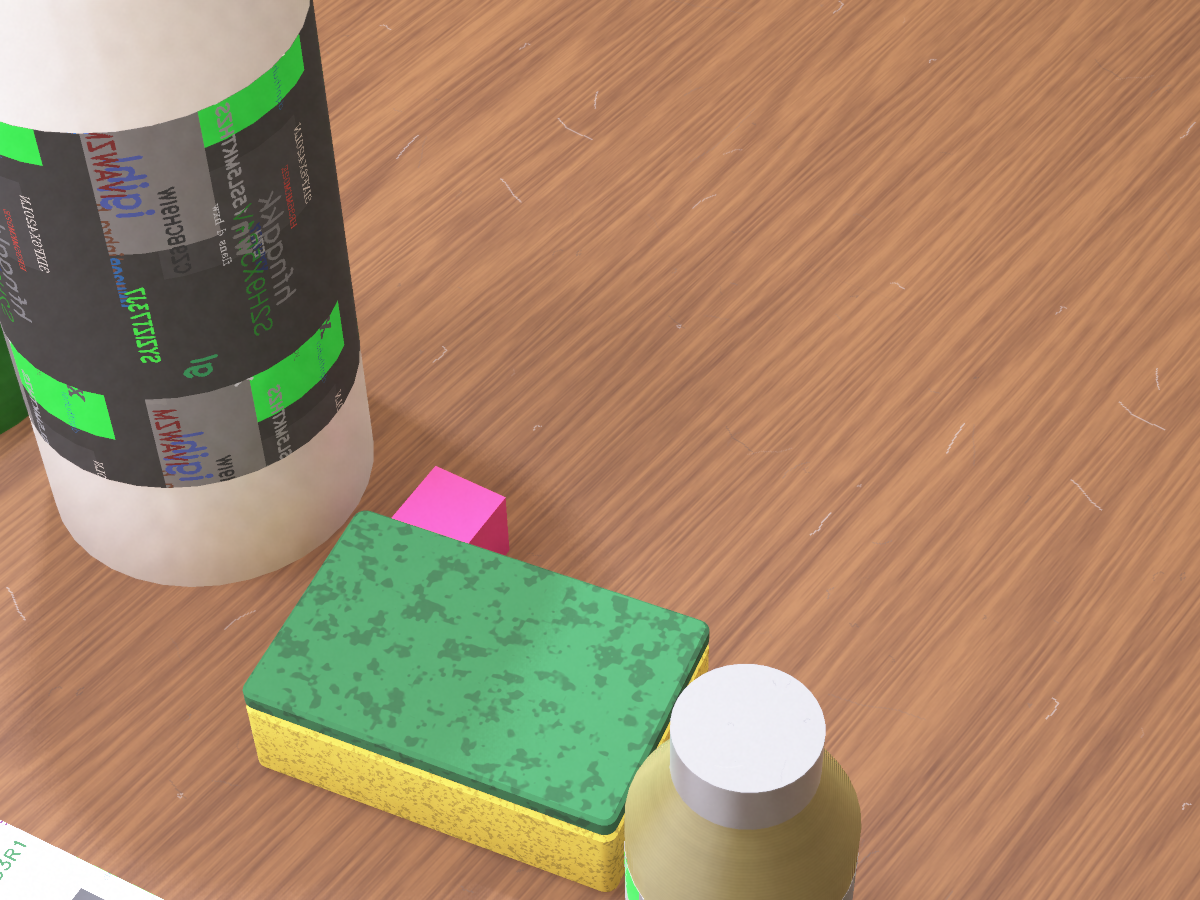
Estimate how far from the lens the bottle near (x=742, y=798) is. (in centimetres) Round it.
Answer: 43 cm, roughly.
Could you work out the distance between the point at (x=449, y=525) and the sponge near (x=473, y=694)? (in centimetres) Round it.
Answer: Approximately 6 cm.
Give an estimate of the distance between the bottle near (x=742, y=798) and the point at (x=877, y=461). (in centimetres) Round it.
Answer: About 21 cm, straight-line.
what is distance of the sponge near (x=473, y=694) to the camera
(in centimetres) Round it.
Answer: Approximately 53 cm.
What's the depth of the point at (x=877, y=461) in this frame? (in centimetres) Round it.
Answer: I'd estimate 62 cm.
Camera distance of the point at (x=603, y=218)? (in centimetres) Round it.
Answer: Estimated at 68 cm.
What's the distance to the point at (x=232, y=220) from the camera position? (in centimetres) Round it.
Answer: Somewhere near 51 cm.
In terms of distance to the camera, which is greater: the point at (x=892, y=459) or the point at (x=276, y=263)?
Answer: Farther: the point at (x=892, y=459)
